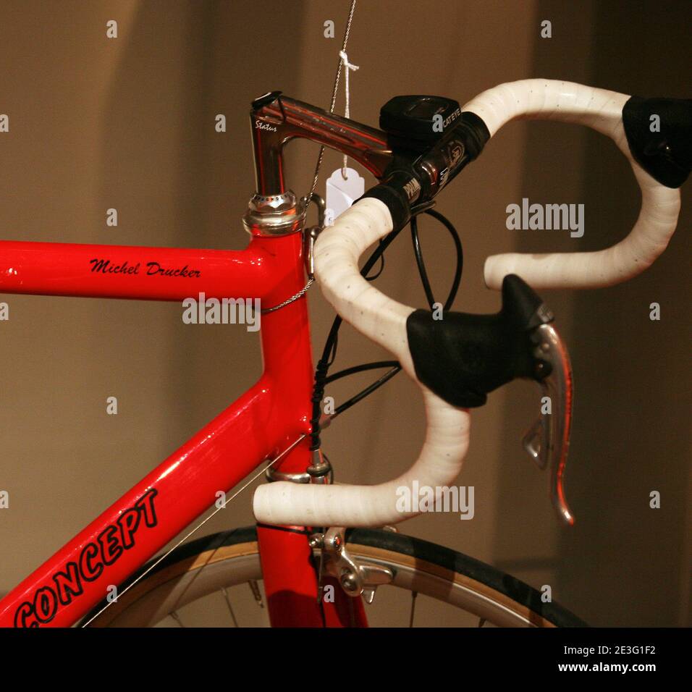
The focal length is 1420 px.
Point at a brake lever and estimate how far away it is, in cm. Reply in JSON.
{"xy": [554, 414], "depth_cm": 84.8}
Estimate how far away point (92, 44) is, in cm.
152.7
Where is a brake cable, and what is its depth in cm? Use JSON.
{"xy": [380, 363], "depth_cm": 118.6}
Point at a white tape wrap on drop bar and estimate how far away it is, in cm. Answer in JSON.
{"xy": [393, 339], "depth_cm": 85.3}
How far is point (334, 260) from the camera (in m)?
0.875
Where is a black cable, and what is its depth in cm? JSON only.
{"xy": [334, 346], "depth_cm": 120.3}
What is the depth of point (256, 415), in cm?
117.5
